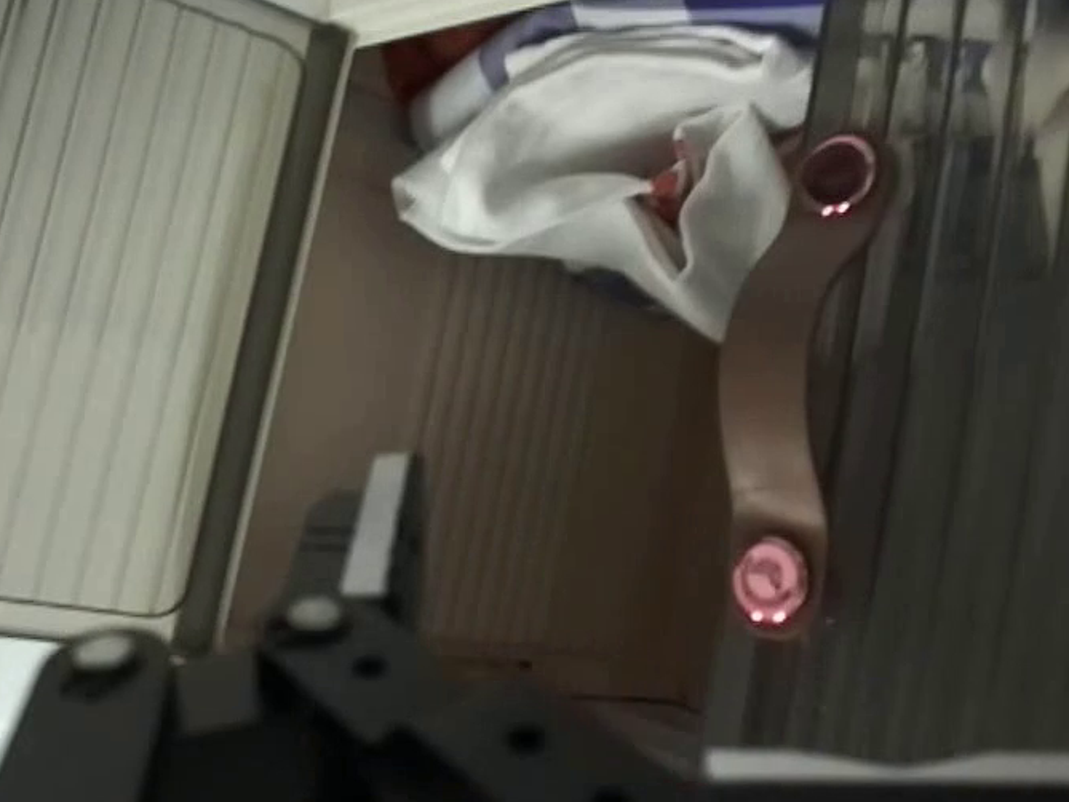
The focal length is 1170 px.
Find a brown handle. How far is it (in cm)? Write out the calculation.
Pixel: (842, 174)
Edges: (744, 618), (830, 140)
Size in pixels = sqrt((830 - 744)^2 + (618 - 140)^2) = 486 px
Physical size: about 9.3 cm
Depth = focal length * physical size / size in pixels = 1170 * 9.3 / 486 = 22.4 cm
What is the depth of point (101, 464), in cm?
36.2
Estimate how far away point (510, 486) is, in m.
0.501
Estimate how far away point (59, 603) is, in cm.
35.3
